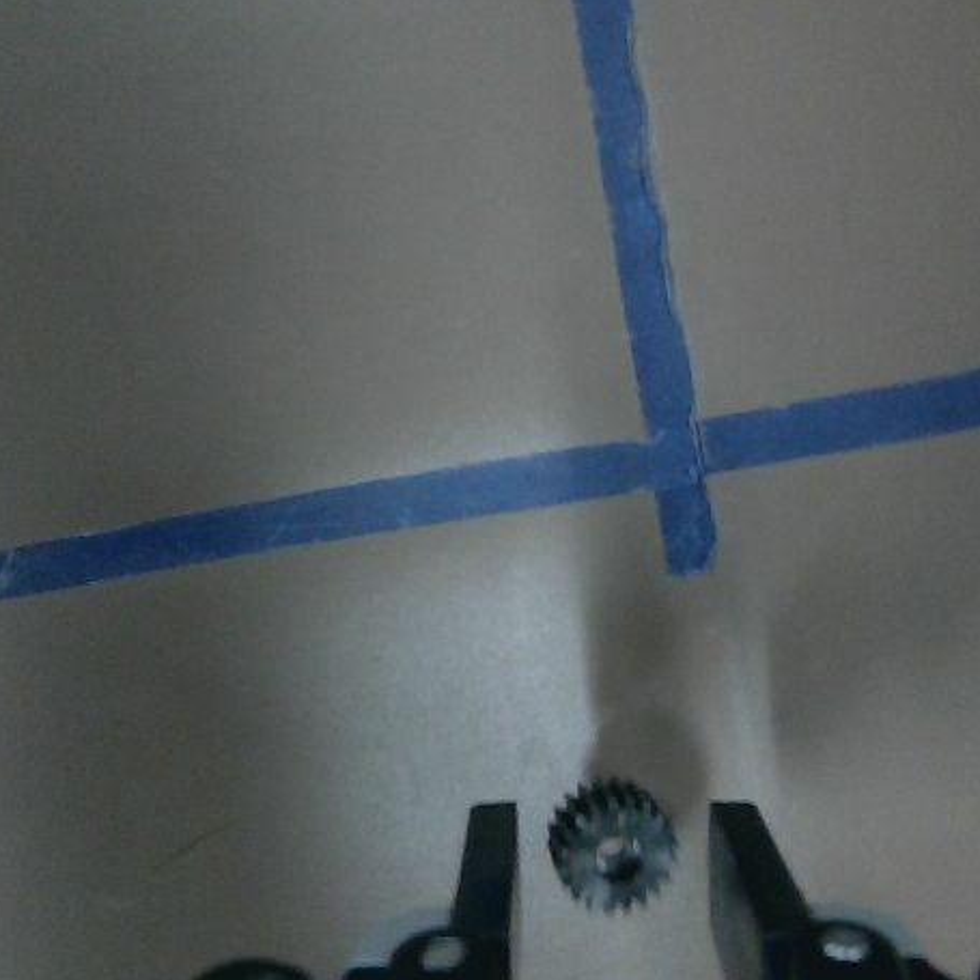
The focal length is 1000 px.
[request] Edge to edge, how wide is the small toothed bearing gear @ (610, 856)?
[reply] Probably around 25 mm.
